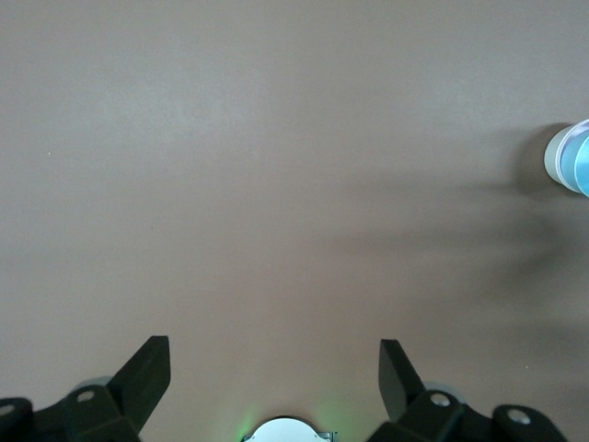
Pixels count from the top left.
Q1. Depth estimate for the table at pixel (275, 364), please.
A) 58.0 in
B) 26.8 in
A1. B) 26.8 in

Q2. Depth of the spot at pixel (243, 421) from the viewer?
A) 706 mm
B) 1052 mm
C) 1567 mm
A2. A) 706 mm

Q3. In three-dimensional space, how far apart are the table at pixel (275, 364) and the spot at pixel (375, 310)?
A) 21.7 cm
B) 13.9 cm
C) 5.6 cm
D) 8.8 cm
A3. A) 21.7 cm

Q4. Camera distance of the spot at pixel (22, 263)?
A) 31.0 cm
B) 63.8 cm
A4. B) 63.8 cm

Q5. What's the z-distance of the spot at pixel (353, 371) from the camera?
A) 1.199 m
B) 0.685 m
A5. B) 0.685 m

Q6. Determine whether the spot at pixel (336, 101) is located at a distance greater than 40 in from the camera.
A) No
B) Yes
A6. A) No

